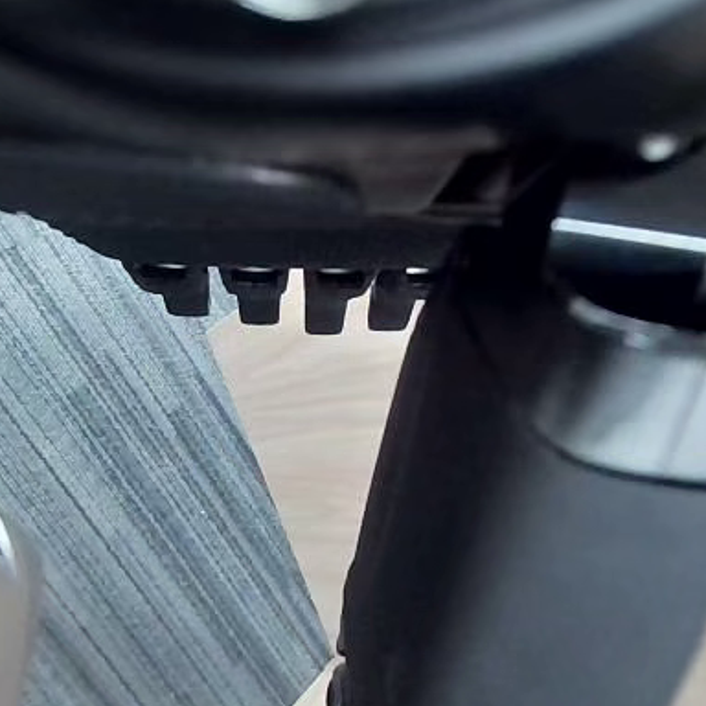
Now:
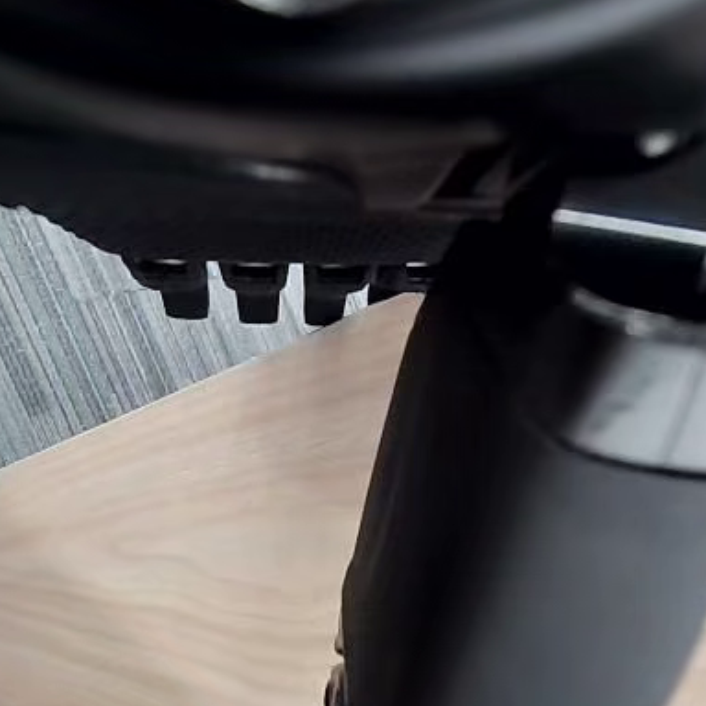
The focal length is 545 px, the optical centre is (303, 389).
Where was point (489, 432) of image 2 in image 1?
on the gripper
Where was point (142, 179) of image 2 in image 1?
on the gripper
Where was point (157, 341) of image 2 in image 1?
hidden
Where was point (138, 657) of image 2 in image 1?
hidden
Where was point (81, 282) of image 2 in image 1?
hidden
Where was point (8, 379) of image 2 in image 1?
hidden
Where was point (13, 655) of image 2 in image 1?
[308, 441]
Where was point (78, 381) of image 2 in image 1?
hidden
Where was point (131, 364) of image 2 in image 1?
hidden
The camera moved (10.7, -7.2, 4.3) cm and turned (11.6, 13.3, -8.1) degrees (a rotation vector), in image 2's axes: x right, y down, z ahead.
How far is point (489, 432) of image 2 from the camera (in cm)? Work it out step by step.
Same point in image 1: it moves with the camera, so can't triangulate
Estimated depth ~ 4.4 cm
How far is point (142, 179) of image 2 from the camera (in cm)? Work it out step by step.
Same point in image 1: it moves with the camera, so can't triangulate
Estimated depth ~ 5.2 cm
